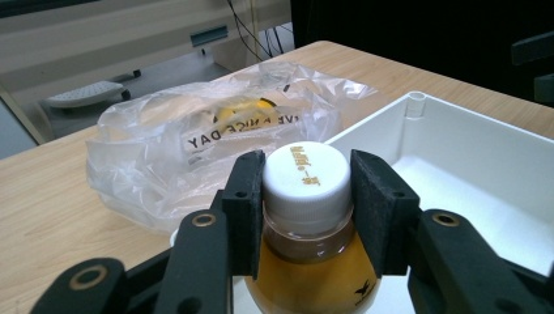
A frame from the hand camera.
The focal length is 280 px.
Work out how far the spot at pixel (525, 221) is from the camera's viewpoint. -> 0.265 meters
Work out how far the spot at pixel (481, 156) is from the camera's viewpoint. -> 0.284 meters
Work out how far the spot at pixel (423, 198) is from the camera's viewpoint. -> 0.294 meters
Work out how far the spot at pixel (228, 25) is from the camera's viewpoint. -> 1.504 meters
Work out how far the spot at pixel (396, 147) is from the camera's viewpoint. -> 0.331 meters
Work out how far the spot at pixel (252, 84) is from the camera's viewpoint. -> 0.375 meters
